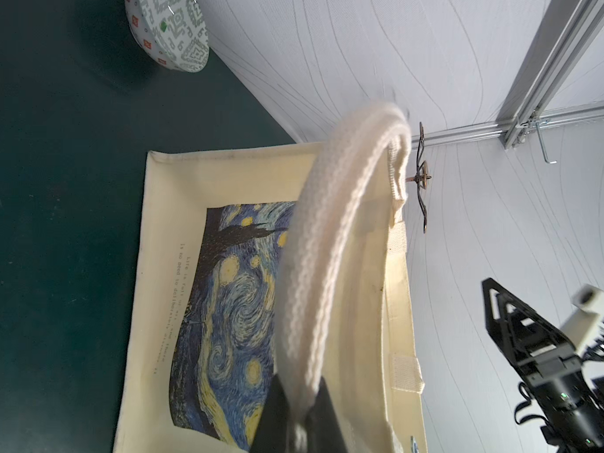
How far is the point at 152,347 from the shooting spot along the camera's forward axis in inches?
12.53

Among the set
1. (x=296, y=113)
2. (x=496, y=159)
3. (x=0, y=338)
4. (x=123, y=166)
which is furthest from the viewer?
(x=496, y=159)

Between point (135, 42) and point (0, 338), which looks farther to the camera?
point (135, 42)

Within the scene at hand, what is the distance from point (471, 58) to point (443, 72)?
0.054m

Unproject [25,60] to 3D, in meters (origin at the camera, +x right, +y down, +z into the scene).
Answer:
(-0.242, -0.136, 0.254)

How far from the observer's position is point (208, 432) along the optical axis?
0.855 feet

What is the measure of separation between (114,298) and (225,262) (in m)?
0.135

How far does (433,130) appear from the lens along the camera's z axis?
0.868 metres

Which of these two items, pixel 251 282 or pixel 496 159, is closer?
pixel 251 282

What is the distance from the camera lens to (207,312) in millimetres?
282

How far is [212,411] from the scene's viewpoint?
257 millimetres

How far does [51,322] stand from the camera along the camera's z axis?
0.836 feet

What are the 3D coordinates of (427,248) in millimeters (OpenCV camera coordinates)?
(362, 61, 866)

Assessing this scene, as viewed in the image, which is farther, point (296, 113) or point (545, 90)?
point (296, 113)

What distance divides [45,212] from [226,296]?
0.174m

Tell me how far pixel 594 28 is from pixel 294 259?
2.048 ft

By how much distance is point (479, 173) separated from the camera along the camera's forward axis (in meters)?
0.850

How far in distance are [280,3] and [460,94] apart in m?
0.467

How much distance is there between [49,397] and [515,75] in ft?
2.924

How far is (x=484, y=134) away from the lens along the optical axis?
2.748 feet

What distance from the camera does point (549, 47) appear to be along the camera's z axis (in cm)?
53.5

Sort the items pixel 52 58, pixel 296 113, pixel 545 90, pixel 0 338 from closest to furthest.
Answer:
1. pixel 0 338
2. pixel 52 58
3. pixel 545 90
4. pixel 296 113

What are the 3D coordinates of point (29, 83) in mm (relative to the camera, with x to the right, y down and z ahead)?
(-240, -118, 255)
